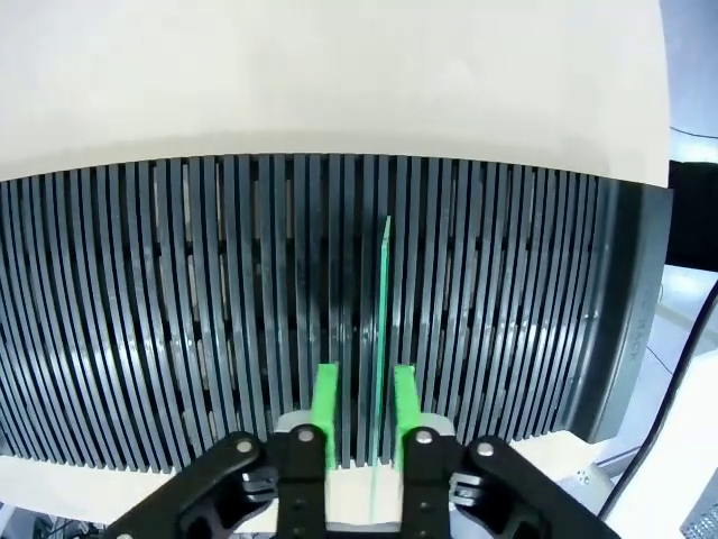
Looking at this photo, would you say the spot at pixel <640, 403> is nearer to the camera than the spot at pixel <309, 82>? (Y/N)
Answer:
N
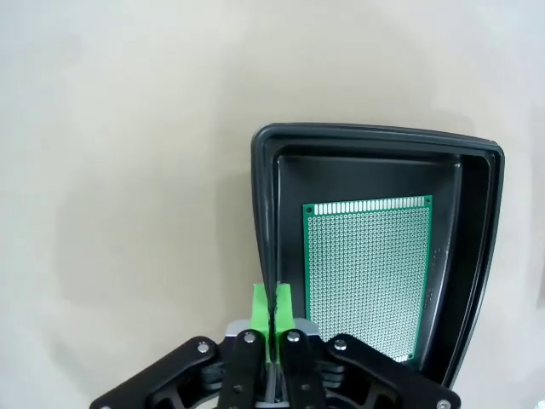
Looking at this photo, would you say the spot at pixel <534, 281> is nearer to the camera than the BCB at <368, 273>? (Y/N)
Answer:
N
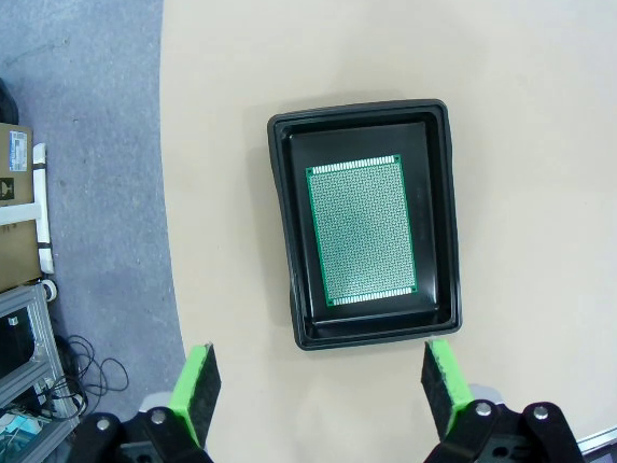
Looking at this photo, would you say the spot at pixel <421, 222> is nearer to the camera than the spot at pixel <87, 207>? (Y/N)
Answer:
Y
